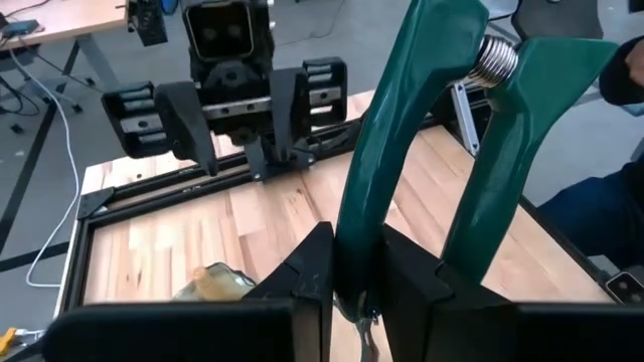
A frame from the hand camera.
[request] how wide would u say the metal spring is
In cm, please. A rough figure will do. Format: JSON
[reply] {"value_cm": 1}
[request] So how far away from us is the metal spring in this picture, in cm? A rough figure will do. Format: JSON
[reply] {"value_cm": 8}
